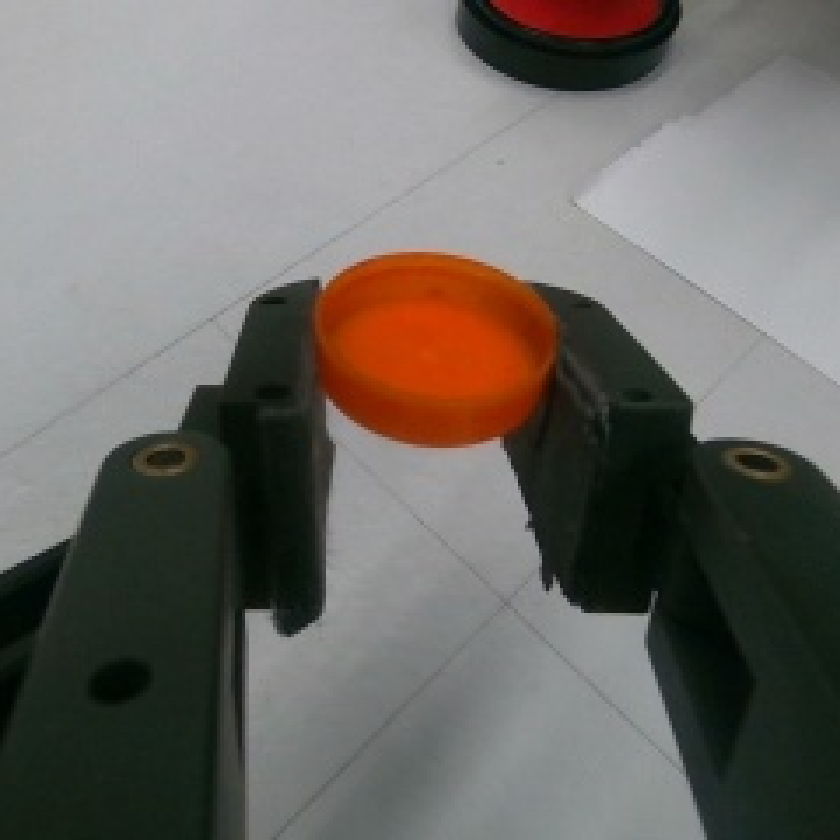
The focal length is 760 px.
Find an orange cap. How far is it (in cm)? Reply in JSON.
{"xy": [435, 330], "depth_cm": 10.7}
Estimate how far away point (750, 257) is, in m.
0.196
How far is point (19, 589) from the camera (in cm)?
7.5
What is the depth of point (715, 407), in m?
0.171
